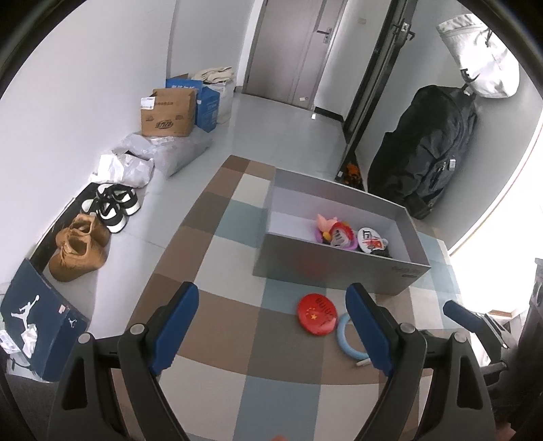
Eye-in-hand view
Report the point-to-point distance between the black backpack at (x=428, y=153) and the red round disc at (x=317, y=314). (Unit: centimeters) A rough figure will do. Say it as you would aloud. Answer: Forty-seven centimetres.
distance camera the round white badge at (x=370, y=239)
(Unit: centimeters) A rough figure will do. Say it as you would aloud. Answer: Twenty-four centimetres.
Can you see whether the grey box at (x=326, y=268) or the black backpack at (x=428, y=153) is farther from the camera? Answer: The black backpack.
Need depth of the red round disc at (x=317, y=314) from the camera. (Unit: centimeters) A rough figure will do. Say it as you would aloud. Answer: Eighteen centimetres.
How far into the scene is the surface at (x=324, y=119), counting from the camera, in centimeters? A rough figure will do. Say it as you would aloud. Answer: Two hundred three centimetres.
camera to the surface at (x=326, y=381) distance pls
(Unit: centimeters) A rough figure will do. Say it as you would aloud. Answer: Fourteen centimetres.
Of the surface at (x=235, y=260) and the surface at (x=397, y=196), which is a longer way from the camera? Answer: The surface at (x=397, y=196).
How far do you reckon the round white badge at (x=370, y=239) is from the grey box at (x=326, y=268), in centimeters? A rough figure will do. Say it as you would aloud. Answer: Ten centimetres.
